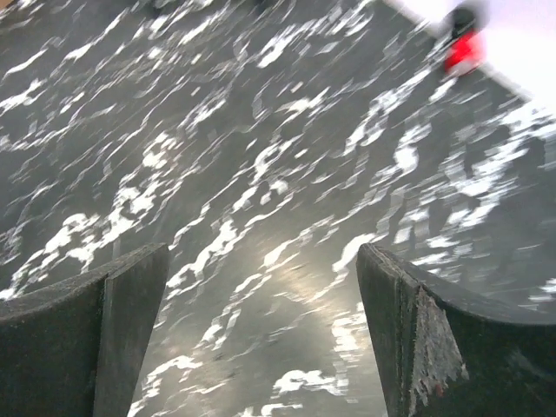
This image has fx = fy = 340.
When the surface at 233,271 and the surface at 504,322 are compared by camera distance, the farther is the surface at 233,271.
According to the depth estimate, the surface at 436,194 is 15.0 inches from the camera.
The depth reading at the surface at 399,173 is 15.3 inches.
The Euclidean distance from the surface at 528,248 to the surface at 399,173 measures 6.2 inches.
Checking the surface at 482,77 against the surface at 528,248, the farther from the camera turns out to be the surface at 482,77.
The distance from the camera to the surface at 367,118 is 16.1 inches.
